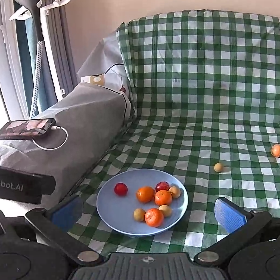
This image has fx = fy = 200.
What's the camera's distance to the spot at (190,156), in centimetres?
55.5 centimetres.
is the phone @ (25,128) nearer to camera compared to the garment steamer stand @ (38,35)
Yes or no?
Yes.
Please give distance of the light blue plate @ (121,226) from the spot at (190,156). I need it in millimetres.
285 millimetres.
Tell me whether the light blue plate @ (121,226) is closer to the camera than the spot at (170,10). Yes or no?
Yes.
